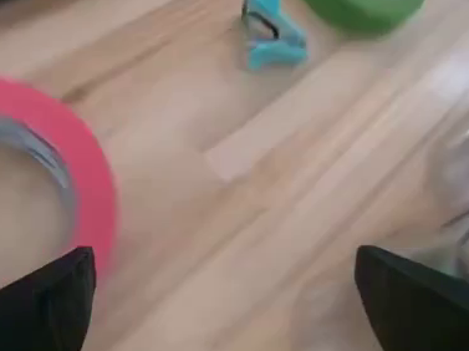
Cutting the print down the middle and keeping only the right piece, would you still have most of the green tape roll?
yes
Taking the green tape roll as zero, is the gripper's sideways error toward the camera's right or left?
left
